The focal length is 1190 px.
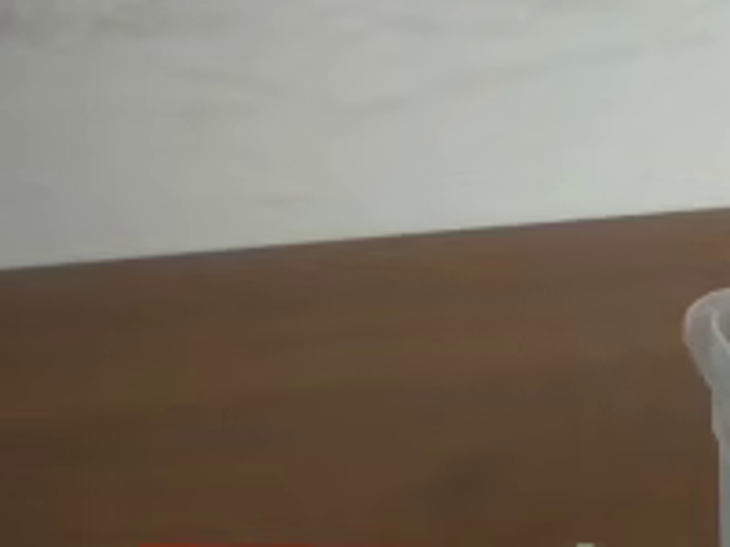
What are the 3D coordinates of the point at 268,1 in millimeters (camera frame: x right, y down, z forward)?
(-42, -129, 600)

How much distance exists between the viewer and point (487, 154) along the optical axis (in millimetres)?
628

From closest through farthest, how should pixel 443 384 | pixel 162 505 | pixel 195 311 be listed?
pixel 162 505
pixel 443 384
pixel 195 311

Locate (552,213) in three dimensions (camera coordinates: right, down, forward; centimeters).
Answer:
(10.2, -3.3, 64.0)

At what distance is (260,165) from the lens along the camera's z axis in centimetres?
63.2

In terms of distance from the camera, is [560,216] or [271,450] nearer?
[271,450]

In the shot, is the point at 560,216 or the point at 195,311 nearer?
the point at 195,311

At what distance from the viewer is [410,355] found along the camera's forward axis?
521mm

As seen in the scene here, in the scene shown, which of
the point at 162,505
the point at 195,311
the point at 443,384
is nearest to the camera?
the point at 162,505

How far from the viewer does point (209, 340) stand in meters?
0.552

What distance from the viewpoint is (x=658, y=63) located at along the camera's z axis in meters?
0.606

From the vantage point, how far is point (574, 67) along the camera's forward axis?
0.608 metres

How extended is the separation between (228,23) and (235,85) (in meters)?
0.030

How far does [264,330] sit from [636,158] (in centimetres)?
21.8

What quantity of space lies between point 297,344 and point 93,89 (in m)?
0.173

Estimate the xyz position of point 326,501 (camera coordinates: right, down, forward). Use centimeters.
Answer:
(-1.2, 8.1, 43.0)

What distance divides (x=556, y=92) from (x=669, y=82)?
0.060m

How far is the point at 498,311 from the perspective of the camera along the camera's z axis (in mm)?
547

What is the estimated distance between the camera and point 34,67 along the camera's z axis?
61.5 centimetres

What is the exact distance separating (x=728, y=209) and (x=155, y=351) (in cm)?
30.3

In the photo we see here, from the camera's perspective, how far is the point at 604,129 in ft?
2.037

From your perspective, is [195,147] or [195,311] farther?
[195,147]

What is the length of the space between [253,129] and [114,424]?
0.620 feet
